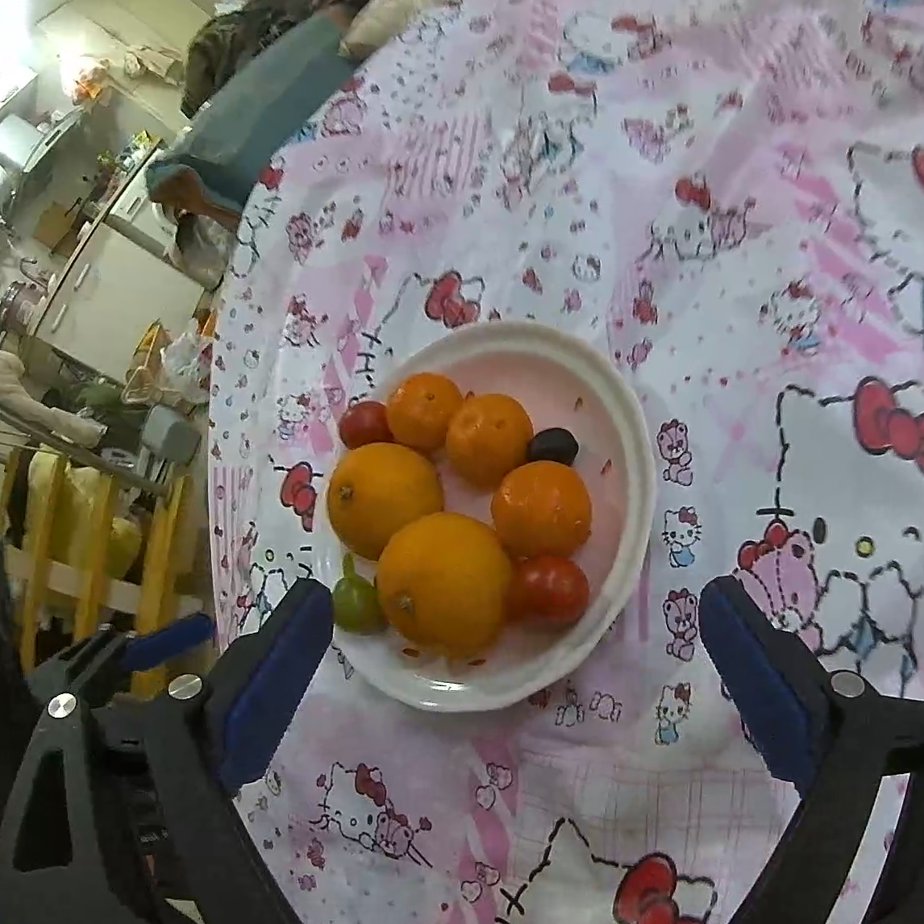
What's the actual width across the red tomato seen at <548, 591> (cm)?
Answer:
3.1 cm wide.
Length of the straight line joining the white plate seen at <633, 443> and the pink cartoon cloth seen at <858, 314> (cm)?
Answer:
Around 11.8 cm, point to point.
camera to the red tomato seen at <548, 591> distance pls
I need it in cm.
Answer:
The red tomato seen at <548, 591> sits about 18.3 cm away.
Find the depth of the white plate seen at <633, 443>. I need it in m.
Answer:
About 0.203 m.
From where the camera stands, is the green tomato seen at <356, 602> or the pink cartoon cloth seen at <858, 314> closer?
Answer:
The pink cartoon cloth is in front.
